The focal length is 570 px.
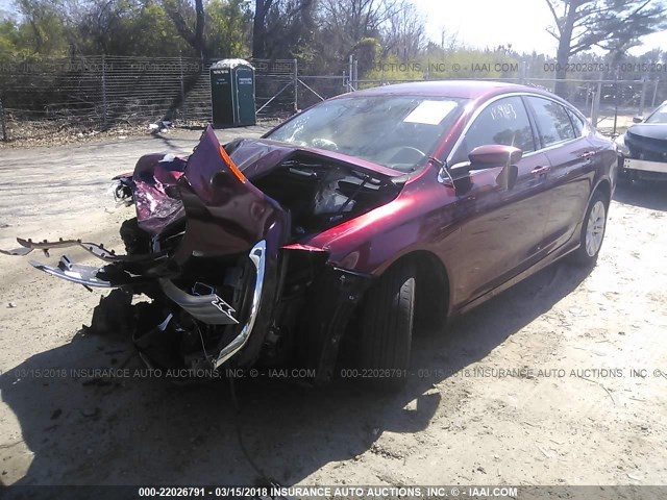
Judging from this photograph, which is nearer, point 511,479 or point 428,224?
point 511,479

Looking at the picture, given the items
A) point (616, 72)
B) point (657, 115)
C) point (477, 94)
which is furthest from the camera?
point (616, 72)

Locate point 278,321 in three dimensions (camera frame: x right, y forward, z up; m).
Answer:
(-0.27, 2.83, -0.35)

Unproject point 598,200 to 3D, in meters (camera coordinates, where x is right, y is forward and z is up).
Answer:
(2.54, 5.46, 0.47)

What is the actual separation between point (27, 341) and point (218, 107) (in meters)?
14.8

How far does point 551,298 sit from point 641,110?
15.5 metres

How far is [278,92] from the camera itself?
21.8m

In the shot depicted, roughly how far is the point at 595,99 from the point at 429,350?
49.8 feet

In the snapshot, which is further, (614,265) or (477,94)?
(614,265)

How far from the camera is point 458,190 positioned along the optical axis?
11.7 feet

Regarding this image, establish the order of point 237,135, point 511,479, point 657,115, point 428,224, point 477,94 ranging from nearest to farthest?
1. point 511,479
2. point 428,224
3. point 477,94
4. point 657,115
5. point 237,135

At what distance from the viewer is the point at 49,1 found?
21328 mm

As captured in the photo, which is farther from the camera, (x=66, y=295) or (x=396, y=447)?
(x=66, y=295)

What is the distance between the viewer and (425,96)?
166 inches

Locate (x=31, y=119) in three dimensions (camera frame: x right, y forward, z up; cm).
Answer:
(-855, 1619, 371)

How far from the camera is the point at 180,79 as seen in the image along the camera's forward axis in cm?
1939

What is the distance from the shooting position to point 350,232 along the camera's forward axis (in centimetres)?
295

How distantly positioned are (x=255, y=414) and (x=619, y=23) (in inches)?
1360

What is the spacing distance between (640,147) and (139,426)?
8.88 meters

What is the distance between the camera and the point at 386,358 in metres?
3.12

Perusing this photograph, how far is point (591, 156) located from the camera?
5.17 m

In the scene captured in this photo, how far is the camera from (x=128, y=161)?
11375mm

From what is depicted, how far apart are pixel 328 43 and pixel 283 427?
27320 millimetres
